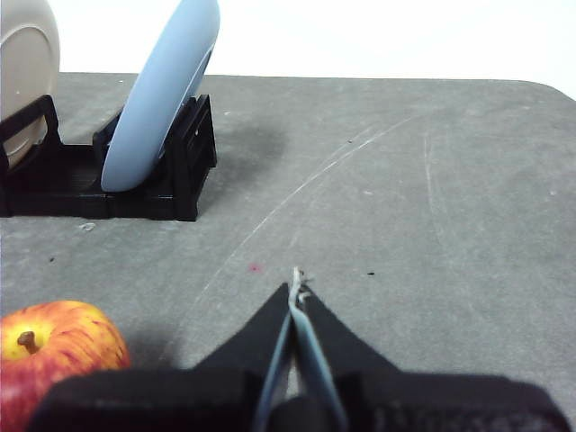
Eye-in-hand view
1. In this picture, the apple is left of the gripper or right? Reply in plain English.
To line up with the apple, the gripper must shift left.
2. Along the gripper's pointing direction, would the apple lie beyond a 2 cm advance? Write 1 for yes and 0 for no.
1
